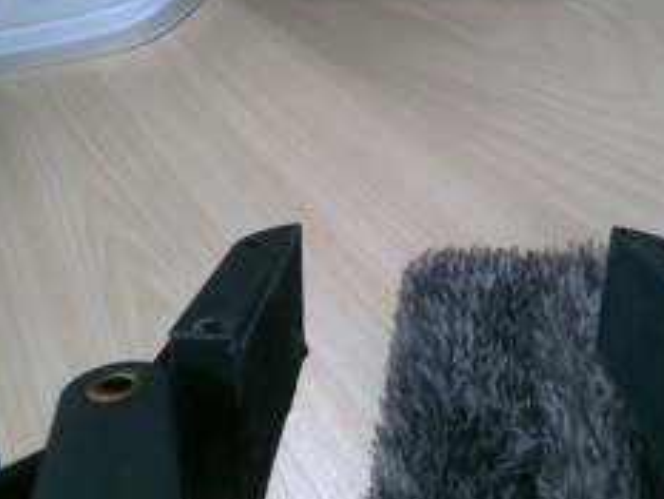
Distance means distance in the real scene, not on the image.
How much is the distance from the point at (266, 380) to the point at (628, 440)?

0.049 meters

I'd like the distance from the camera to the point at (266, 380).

0.081 meters

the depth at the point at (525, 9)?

0.227 meters

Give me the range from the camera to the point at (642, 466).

0.080 meters

